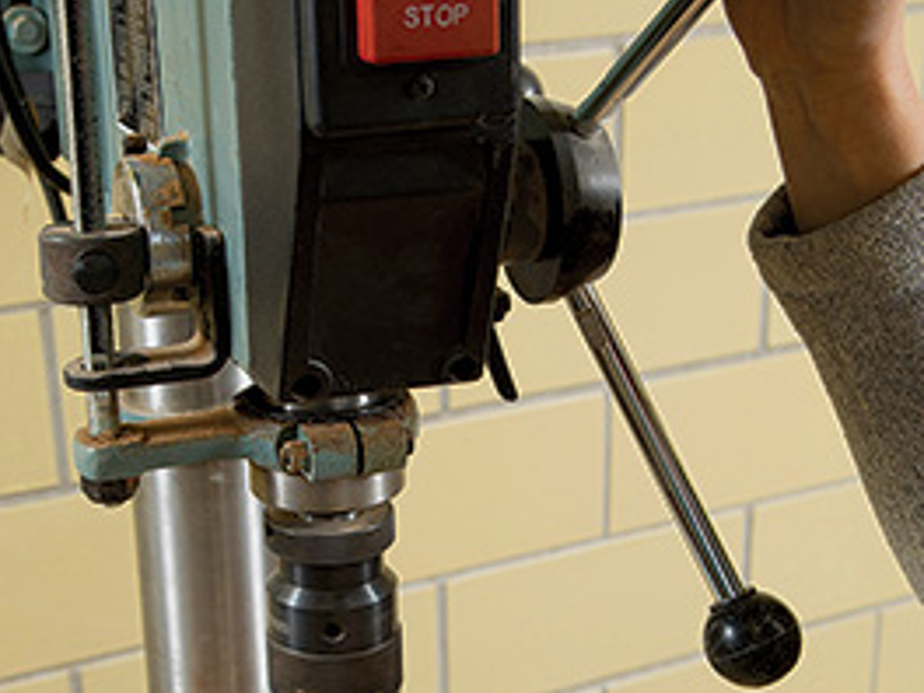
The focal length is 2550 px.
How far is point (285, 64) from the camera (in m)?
0.81
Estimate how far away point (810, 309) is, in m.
1.10
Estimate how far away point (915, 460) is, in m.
1.08
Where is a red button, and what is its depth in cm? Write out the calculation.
Location: (428, 12)
Opposite edges: (358, 19), (498, 5)
Apparent size = √((498 − 358)² + (19 − 5)²) = 141 px
Real size ≈ 4.4 cm
Depth = focal length × real size ÷ apparent size = 2550 × 4.4 ÷ 141 = 79.6 cm
